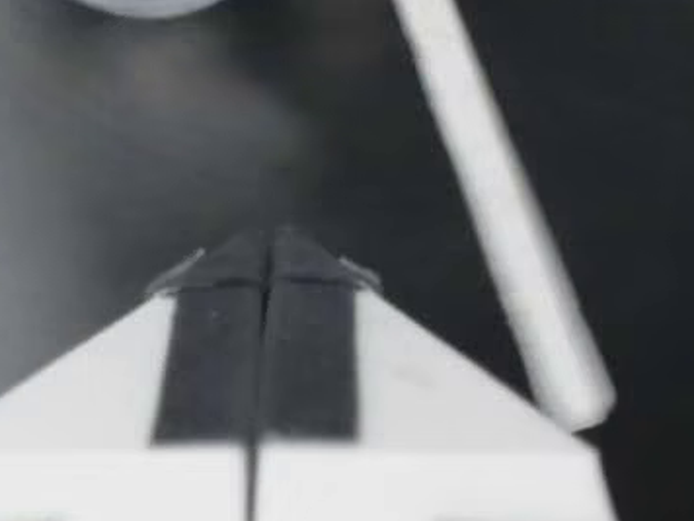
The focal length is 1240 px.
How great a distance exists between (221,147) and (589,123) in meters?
0.073

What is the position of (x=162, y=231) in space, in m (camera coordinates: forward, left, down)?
(0.254, 0.038, -0.006)

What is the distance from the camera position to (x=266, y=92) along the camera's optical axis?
0.821ft

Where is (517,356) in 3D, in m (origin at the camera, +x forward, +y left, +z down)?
(0.236, -0.032, 0.018)

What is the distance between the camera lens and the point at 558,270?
23.1 centimetres

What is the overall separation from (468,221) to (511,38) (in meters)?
0.035

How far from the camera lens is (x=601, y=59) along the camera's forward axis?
23.2cm

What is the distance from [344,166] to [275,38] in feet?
0.099

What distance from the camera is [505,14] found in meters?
0.237

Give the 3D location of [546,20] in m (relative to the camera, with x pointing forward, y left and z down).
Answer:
(0.235, -0.037, -0.045)

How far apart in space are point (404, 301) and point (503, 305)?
1.9cm

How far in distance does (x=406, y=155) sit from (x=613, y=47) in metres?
0.043

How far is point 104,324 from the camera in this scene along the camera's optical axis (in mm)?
257

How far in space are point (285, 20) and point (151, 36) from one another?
1.16 inches

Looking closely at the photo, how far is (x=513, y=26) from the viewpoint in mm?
237

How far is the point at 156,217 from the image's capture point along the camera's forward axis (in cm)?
25.5

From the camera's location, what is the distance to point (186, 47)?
0.256 m

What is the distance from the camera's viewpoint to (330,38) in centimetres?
24.7
